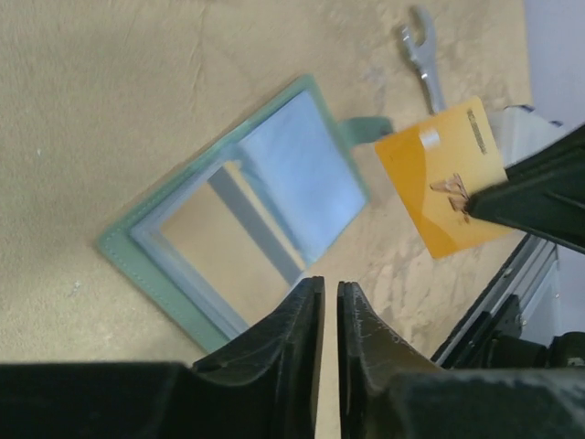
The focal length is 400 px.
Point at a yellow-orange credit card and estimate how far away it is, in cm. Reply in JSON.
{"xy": [441, 159], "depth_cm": 19.3}
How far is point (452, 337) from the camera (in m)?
0.445
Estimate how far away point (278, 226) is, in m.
0.238
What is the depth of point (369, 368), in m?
0.068
